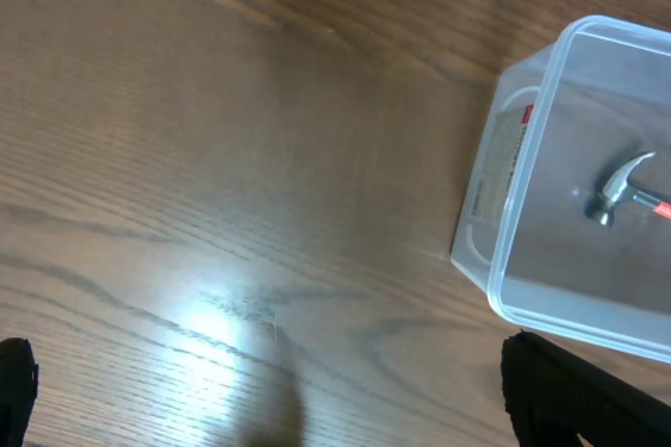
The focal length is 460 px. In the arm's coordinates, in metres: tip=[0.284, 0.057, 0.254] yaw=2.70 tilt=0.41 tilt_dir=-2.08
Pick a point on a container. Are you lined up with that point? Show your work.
Container: at (618, 95)
Going straight down, the gripper lands at: (272, 221)
Gap right in the image ≈ 0.272 m
Gap up in the image ≈ 0.103 m
Image right, in the arm's axes = (cos(yaw), sin(yaw)) = (cos(2.70), sin(2.70)) = (-0.904, 0.427)
Image up, in the arm's axes = (-sin(yaw), cos(yaw)) = (-0.427, -0.904)
Move = gap right × image right + gap up × image up = 0.272 × (-0.904, 0.427) + 0.103 × (-0.427, -0.904) = (-0.290, 0.023) m
New position = tip + move = (0.284, 0.057) + (-0.290, 0.023) = (-0.006, 0.080) m
Distance to move = √((-0.290)² + 0.023²) = 0.291 m
Lined up (within 0.02 m)? 0.291 ≥ 0.02, so no
